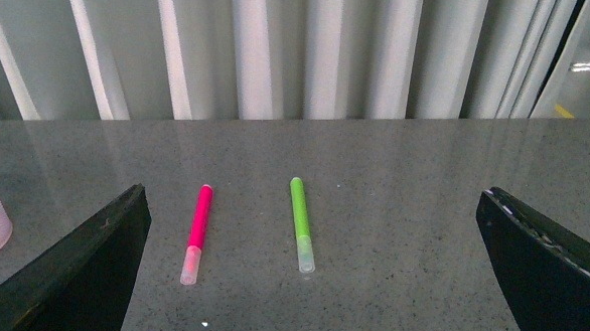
In this wrist-cam shot, is the pink pen on the left or the right side of the fingers?
[1] left
[2] right
1
In the camera on the hand, the lime-green marker is how much up or down from the gripper center line?
[1] 26.5 cm up
[2] 26.5 cm down
2
What's the along-axis gap between the gripper tips and the lime-green marker?
[1] 23.0 cm
[2] 6.1 cm
[3] 11.8 cm
[4] 44.7 cm
1
After going 40 cm forward, am I still short of the pink pen?
[1] Yes
[2] No
2
